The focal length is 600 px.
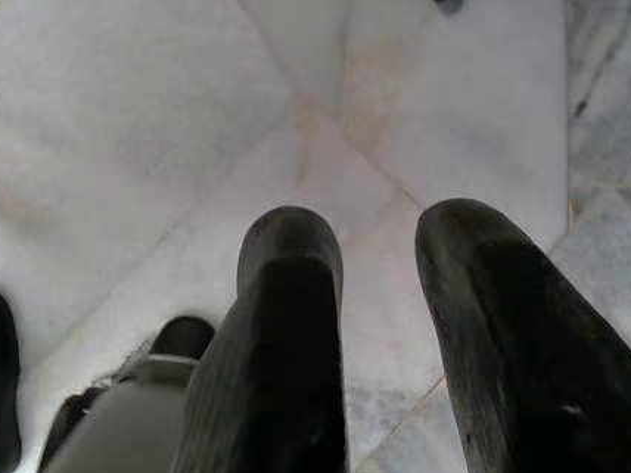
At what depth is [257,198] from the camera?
643mm

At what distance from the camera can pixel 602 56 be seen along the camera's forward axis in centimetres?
68.0

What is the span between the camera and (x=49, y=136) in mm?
636

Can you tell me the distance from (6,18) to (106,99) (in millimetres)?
146

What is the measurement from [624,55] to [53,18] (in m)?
0.65

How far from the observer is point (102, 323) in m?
0.63

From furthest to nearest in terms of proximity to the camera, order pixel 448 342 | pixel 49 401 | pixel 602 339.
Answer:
pixel 49 401 → pixel 448 342 → pixel 602 339

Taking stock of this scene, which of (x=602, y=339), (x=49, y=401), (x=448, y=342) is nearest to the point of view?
(x=602, y=339)

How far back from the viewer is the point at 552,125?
2.196 ft

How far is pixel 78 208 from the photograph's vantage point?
2.077 feet

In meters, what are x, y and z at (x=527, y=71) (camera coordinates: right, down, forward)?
(0.242, -0.188, 0.670)

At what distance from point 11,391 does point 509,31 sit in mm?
667

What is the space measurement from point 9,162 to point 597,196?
652mm

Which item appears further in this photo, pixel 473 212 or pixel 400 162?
pixel 400 162

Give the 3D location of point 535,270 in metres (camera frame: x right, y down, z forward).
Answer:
(0.027, 0.004, 0.072)

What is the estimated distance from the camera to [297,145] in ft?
2.13

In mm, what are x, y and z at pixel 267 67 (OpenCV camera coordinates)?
(-53, -188, 651)

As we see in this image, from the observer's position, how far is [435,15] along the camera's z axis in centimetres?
66.6

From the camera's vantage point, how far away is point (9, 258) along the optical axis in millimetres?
627

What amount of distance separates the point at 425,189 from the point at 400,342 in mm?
169

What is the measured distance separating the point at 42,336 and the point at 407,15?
1.746 feet

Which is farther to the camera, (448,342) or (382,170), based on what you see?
(382,170)

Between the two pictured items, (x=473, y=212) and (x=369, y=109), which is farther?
(x=369, y=109)
